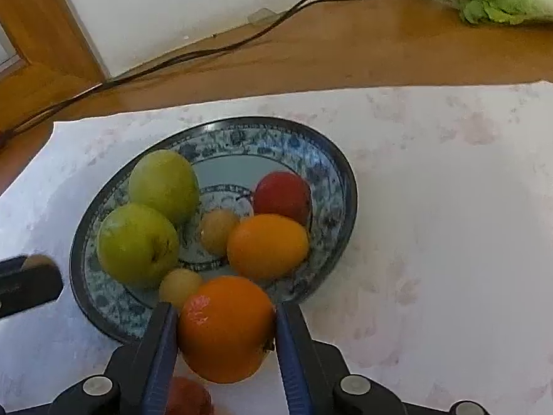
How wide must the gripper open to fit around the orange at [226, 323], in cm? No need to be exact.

3 centimetres

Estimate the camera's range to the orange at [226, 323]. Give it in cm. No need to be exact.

11 centimetres

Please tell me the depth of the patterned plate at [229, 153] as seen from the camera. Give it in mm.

270 millimetres

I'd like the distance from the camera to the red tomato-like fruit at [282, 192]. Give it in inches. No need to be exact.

8 inches

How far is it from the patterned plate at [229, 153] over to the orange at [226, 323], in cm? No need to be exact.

17 centimetres

